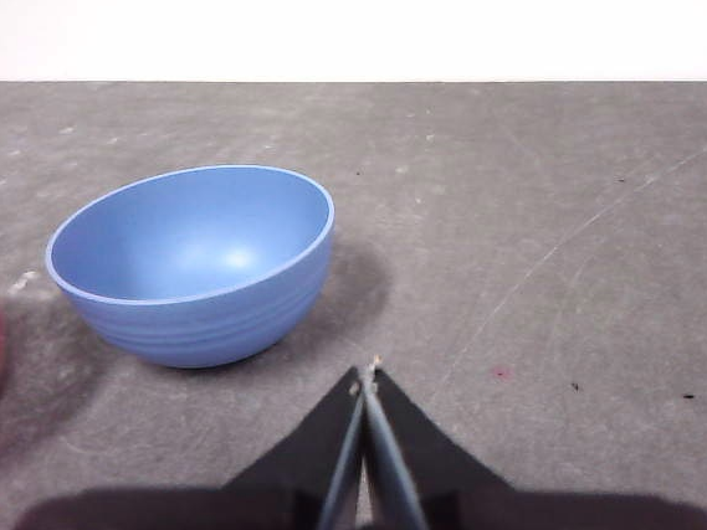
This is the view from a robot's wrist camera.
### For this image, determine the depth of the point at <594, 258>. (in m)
about 0.375m

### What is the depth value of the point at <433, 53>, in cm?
about 73.0cm

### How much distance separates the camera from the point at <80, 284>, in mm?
about 297mm

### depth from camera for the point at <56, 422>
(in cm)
about 28.7cm

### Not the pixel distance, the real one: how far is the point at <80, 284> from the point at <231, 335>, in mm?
about 95mm

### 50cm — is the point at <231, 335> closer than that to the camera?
yes

